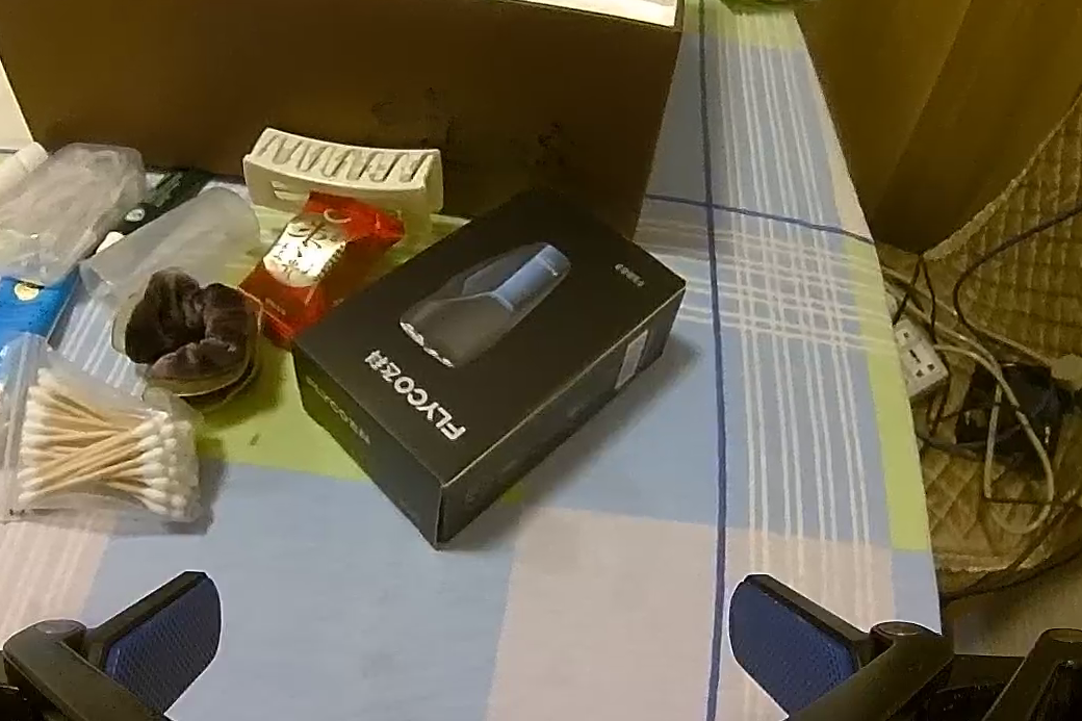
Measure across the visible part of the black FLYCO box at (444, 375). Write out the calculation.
Real span ≈ 13.0 cm
Edges: (352, 456), (612, 231)
Span in the image = √((612 - 352)² + (456 - 231)²) = 344 px
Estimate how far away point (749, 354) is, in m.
0.320
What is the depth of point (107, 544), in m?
0.263
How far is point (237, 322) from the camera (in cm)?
28.4
